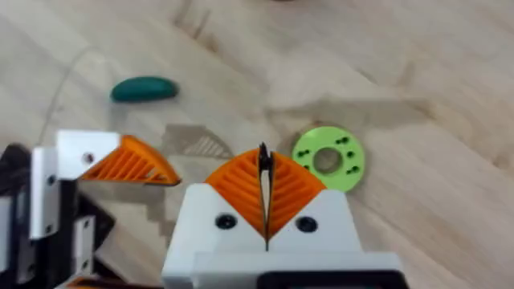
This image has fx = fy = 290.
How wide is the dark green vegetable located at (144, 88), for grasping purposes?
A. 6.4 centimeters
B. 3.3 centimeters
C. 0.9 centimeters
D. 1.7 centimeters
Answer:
B
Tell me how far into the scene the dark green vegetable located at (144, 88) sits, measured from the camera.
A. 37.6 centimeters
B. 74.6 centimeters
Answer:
A
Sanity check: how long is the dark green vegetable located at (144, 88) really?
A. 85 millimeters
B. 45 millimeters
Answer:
A
